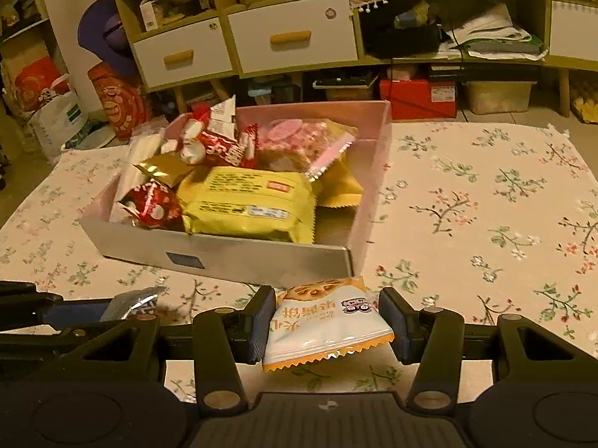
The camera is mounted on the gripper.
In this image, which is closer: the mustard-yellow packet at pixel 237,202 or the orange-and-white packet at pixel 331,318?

the orange-and-white packet

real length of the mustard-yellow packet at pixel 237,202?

3.2 inches

